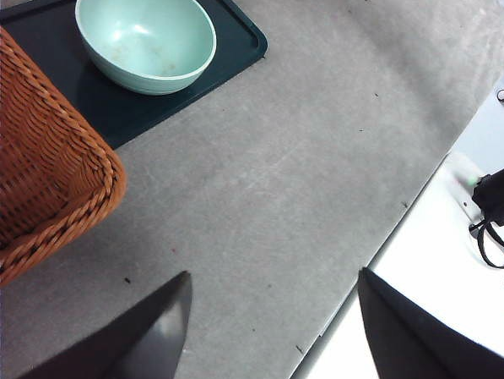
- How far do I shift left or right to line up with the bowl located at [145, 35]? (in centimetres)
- 13.7 centimetres to the left
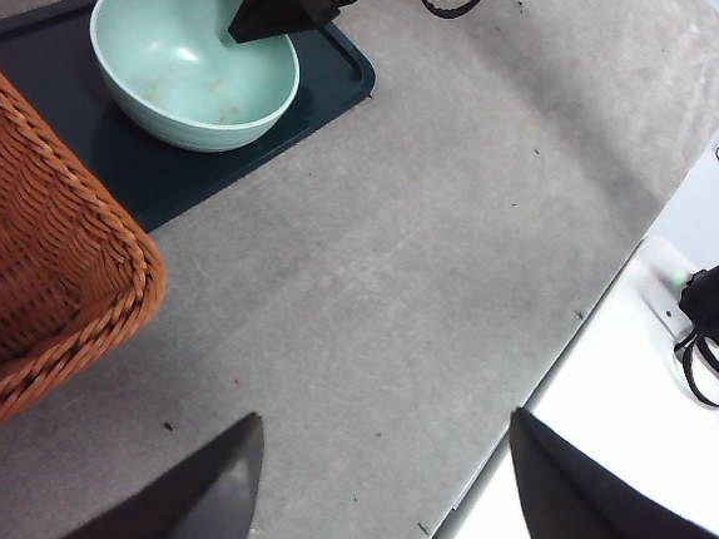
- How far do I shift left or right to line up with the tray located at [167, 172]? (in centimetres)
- 14.3 centimetres to the left
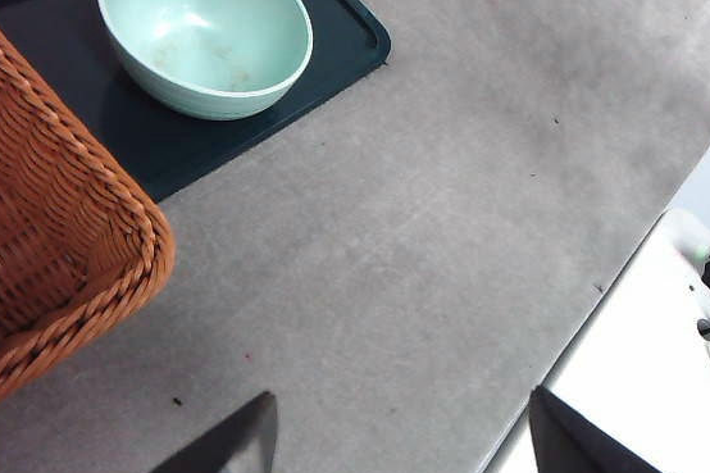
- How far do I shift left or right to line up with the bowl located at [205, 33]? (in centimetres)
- 13.7 centimetres to the left
